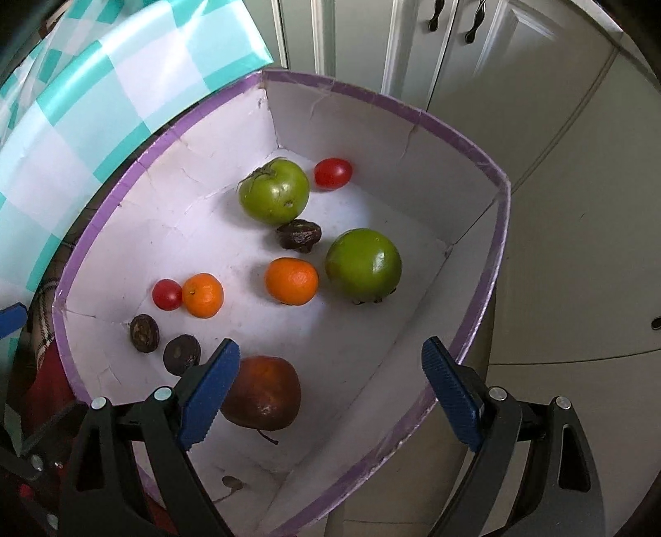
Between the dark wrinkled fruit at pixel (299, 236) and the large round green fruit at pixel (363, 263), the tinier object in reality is the dark wrinkled fruit.
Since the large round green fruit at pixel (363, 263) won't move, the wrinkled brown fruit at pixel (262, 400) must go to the right in the image to meet it.
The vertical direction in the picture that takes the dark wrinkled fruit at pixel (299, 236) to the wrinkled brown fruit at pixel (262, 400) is down.
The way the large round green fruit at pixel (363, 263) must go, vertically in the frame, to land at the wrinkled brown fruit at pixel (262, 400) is down.
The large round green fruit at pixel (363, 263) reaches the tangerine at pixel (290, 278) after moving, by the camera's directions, 0.060 metres to the left, 0.012 metres down and 0.008 metres forward.
